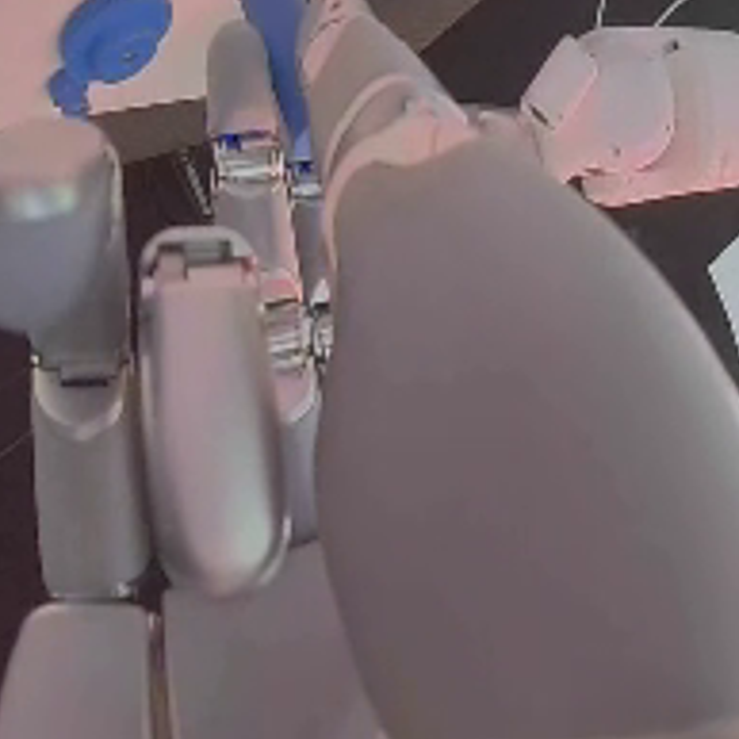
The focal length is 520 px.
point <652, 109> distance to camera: 11.4 inches
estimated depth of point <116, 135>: 13.8 inches
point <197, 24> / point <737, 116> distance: 15.3 inches
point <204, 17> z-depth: 11.1 inches
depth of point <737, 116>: 11.9 inches
